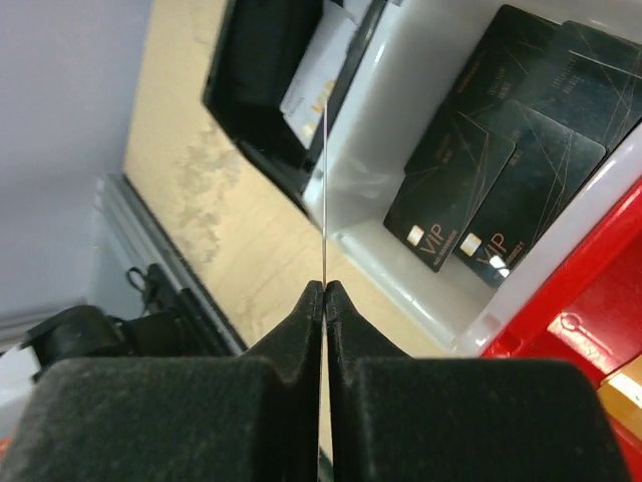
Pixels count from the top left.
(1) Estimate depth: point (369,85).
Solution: 18.8cm.
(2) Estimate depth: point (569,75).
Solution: 18.2cm.
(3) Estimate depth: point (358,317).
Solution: 10.4cm.
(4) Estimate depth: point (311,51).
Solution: 28.9cm.
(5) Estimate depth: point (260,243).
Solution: 37.8cm.
